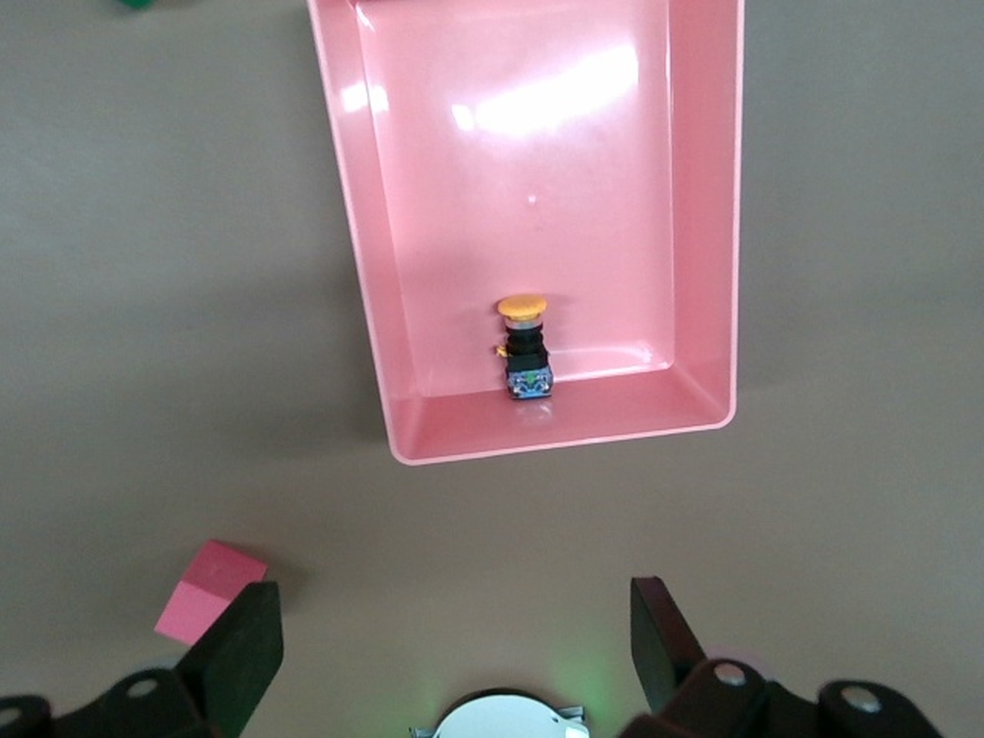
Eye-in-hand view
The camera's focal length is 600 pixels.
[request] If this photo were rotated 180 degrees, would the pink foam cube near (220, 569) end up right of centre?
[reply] Yes
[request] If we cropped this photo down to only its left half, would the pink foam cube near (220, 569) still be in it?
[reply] Yes
